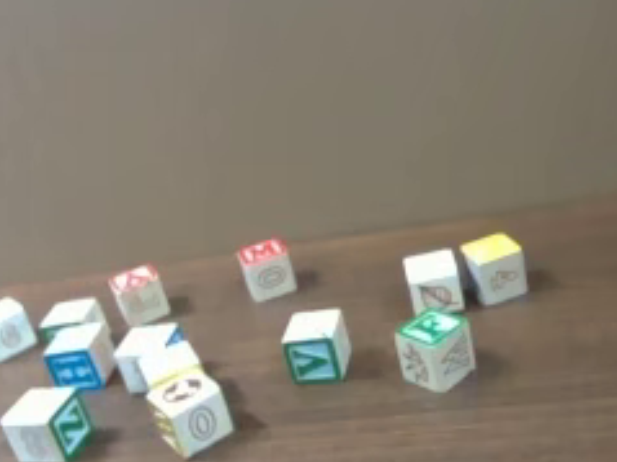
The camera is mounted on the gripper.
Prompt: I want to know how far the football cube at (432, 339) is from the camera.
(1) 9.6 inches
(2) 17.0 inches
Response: 2

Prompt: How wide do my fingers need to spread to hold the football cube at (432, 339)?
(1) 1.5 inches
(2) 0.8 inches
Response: 1

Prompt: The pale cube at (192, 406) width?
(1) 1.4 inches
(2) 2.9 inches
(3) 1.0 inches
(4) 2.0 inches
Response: 1

